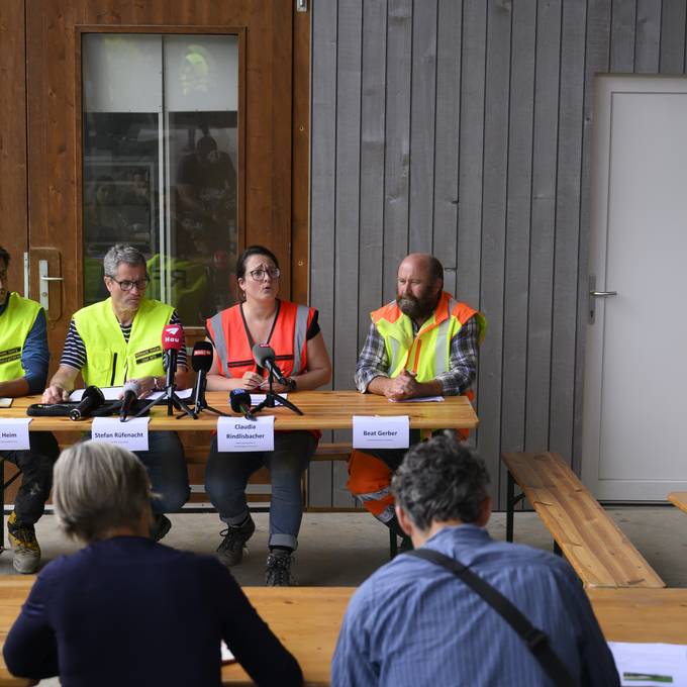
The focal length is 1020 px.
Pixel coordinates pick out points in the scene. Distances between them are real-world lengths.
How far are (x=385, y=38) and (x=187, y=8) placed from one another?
3.27 feet

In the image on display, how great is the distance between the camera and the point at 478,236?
17.1ft

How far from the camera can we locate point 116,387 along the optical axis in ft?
13.3

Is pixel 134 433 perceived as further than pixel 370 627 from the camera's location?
Yes

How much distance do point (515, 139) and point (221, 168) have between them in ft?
4.94

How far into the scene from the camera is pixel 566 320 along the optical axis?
17.3ft

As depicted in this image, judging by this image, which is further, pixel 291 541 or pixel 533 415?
pixel 533 415

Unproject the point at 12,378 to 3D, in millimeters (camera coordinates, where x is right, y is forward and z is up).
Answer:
(-1420, 4355, -150)

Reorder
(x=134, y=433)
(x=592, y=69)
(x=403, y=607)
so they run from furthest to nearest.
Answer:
(x=592, y=69) > (x=134, y=433) > (x=403, y=607)

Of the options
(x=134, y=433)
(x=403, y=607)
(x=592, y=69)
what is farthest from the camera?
(x=592, y=69)

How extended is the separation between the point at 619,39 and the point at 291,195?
1.83 meters

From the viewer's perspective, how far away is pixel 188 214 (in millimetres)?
5234

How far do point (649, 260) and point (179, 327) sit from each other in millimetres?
2738

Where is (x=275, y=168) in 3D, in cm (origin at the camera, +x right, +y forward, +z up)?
(-35, 516, 89)

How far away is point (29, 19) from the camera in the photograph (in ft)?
16.5

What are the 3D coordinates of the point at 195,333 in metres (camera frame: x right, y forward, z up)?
(-0.76, 5.24, 0.05)

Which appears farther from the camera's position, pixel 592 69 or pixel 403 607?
pixel 592 69

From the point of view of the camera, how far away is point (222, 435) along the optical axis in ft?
11.5

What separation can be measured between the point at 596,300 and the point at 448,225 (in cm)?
89

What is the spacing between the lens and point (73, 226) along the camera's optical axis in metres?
5.17

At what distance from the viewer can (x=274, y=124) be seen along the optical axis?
514 centimetres

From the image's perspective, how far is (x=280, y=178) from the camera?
203 inches

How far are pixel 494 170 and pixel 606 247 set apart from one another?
729 mm
